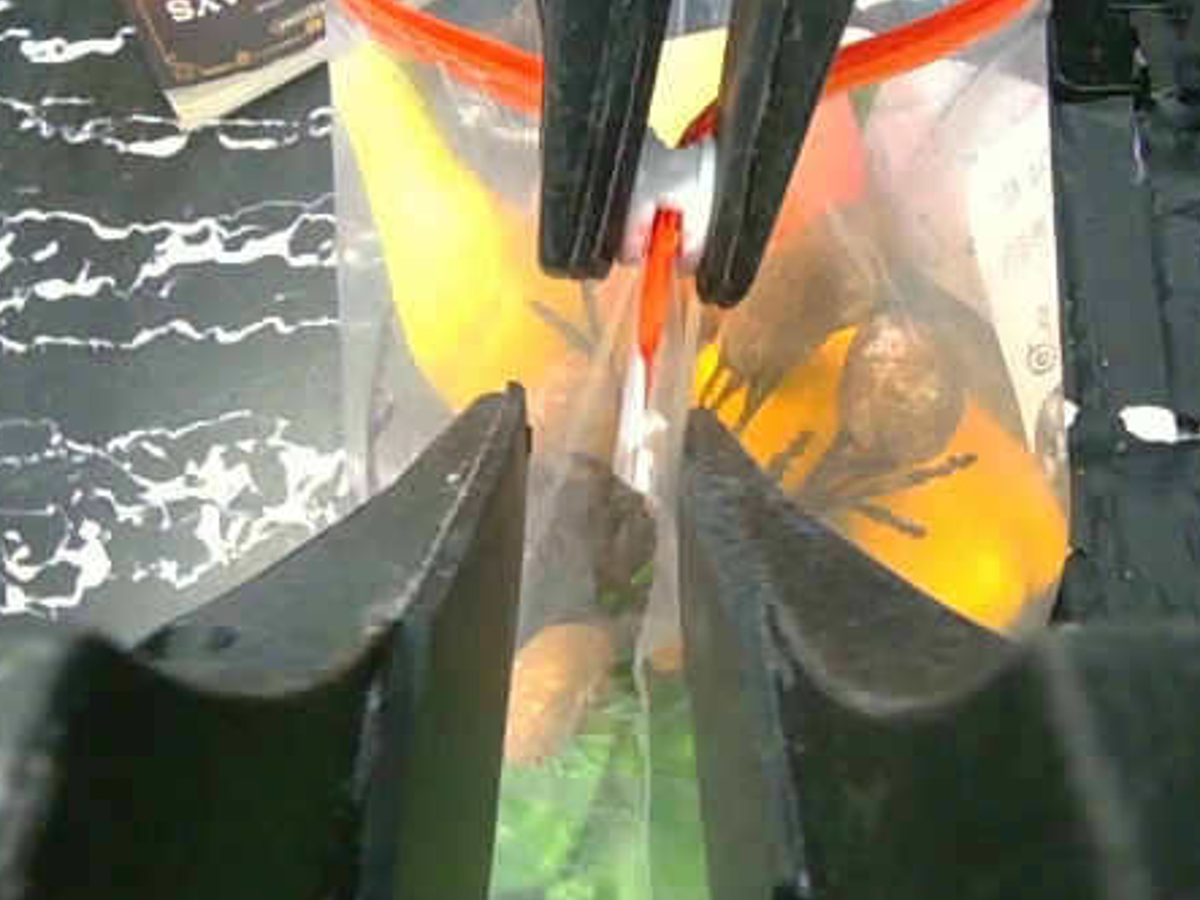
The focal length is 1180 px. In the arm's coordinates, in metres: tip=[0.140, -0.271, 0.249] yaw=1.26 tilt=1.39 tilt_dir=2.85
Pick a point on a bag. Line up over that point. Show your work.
Bag: at (881, 361)
Going straight down, the gripper lands at: (702, 737)
Error right in the image ≈ 0.043 m
Error up in the image ≈ 0.032 m
Image right, in the arm's axes = (cos(yaw), sin(yaw)) = (cos(1.26), sin(1.26)) = (0.306, 0.952)
Image up, in the arm's axes = (-sin(yaw), cos(yaw)) = (-0.952, 0.306)
Move = error right · image right + error up · image up = 0.043 · (0.306, 0.952) + 0.032 · (-0.952, 0.306) = (-0.017, 0.051) m
Target = tip + move = (0.140, -0.271) + (-0.017, 0.051) = (0.123, -0.220) m
Length of the move = √((-0.017)² + 0.051²) = 0.054 m
Lined up before the move (within 0.02 m)? 0.054 ≥ 0.02, so no
